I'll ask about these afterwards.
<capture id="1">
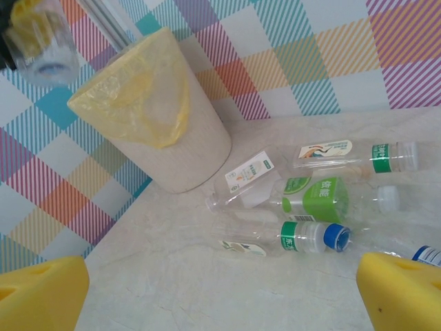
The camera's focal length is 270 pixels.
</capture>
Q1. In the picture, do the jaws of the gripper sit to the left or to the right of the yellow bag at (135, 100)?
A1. right

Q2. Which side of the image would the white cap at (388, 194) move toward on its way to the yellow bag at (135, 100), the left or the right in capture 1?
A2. left

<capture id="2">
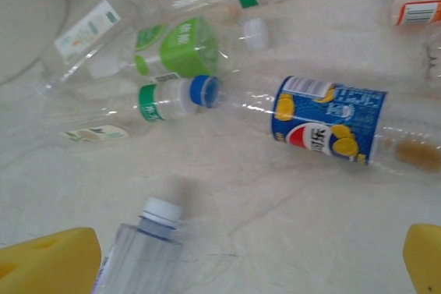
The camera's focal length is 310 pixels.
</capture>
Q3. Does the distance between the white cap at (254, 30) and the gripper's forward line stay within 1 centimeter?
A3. no

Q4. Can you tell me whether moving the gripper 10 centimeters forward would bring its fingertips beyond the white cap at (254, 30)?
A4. no

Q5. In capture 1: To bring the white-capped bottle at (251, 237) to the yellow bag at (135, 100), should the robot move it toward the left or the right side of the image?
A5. left

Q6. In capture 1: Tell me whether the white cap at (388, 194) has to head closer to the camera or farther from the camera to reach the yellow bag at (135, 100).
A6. farther

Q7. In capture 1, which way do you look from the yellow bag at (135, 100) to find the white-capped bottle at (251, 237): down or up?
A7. down

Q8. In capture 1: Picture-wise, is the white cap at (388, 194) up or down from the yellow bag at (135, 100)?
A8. down

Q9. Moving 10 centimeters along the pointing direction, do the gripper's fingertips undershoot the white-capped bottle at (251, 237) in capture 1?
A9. yes

